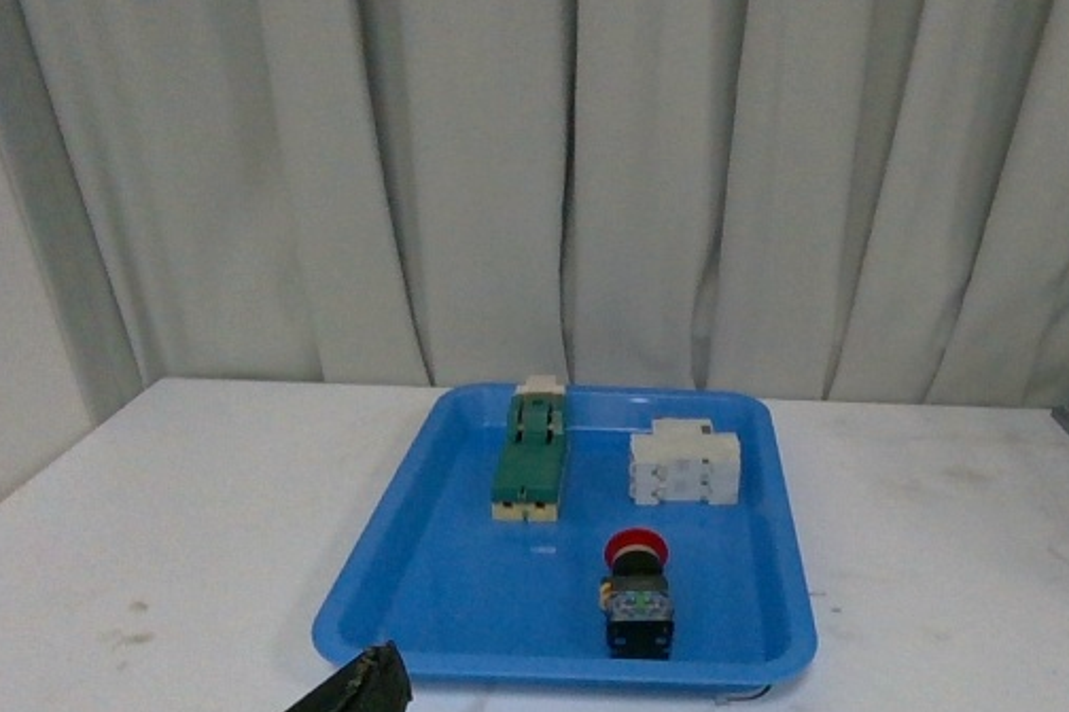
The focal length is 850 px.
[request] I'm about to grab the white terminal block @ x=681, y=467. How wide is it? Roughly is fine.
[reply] 74 millimeters.
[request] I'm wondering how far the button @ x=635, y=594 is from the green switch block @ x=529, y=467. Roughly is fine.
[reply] 153 millimeters.
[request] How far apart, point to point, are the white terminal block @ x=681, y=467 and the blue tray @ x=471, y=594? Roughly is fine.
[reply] 167 millimeters.
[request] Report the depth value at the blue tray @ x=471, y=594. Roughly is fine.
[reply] 506 millimeters.
